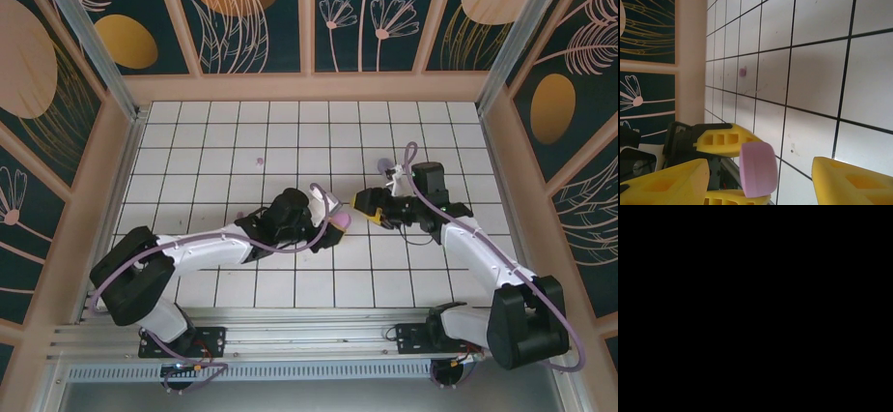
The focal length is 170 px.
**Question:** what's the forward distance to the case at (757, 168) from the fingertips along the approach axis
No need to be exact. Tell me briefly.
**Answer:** I'd say 18 millimetres.

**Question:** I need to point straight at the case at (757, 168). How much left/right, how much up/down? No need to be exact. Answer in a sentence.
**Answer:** 1 millimetre to the left and 21 millimetres down should do it.

